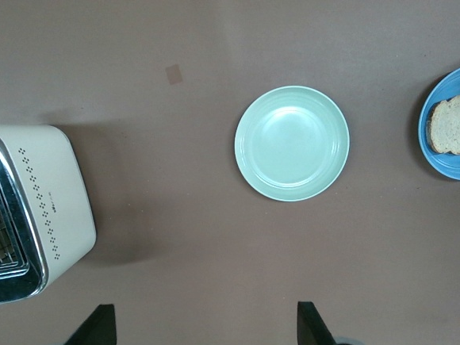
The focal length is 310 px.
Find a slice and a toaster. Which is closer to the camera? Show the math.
Slice: pixel (453, 123), depth ≈ 52.5 cm
Toaster: pixel (33, 226), depth ≈ 41.2 cm
Depths: 41.2 < 52.5
Closer to the camera: toaster
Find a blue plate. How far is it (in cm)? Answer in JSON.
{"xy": [458, 166], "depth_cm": 54.3}
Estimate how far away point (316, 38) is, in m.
0.518
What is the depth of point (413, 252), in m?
0.592
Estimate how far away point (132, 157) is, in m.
0.564
